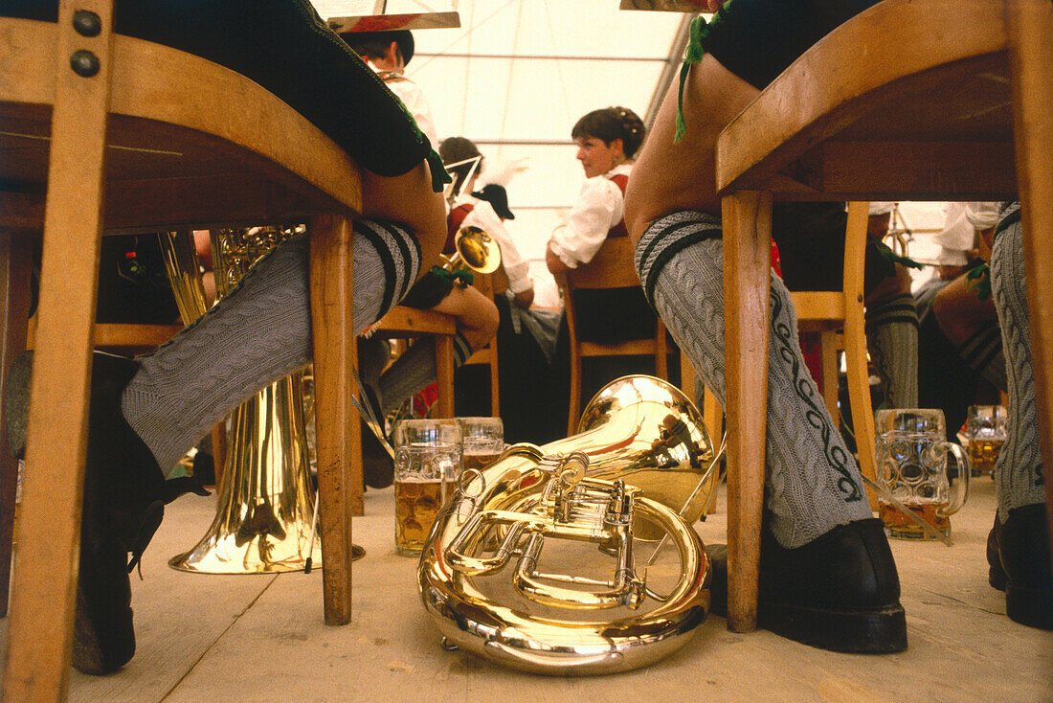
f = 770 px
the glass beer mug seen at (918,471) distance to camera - 119.0 centimeters
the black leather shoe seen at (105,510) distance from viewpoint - 63.0 centimeters
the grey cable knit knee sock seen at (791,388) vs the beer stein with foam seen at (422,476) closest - The grey cable knit knee sock
